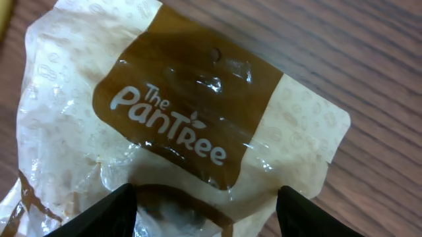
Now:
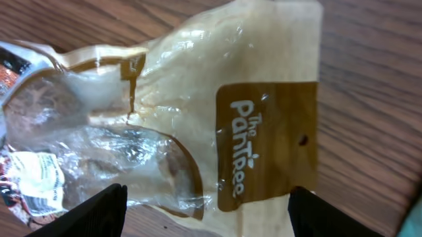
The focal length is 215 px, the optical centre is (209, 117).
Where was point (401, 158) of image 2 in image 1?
out of view
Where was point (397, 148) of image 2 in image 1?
out of view
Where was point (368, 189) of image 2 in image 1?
out of view
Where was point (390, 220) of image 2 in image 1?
out of view
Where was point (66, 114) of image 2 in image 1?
out of view
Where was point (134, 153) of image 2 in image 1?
out of view
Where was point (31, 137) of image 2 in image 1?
out of view
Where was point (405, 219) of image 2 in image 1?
out of view
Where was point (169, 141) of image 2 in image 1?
out of view
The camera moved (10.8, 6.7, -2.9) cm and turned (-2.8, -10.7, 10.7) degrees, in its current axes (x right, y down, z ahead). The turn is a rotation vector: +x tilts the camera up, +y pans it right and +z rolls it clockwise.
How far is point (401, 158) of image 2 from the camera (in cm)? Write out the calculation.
Match in image 1: out of view, so can't triangulate
Estimated depth ≈ 12.7 cm
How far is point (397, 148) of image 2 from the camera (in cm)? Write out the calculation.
Match in image 1: out of view, so can't triangulate
Estimated depth ≈ 12.6 cm
